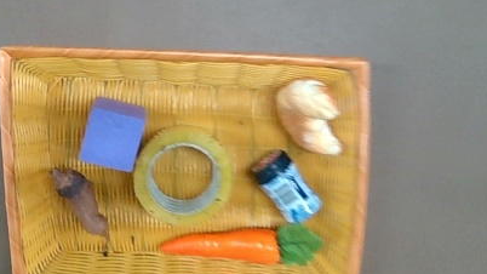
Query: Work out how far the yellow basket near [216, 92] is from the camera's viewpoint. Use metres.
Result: 0.56
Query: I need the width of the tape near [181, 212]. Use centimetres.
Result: 11
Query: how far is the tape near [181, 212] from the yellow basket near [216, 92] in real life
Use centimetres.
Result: 15
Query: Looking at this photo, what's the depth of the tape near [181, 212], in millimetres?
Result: 540
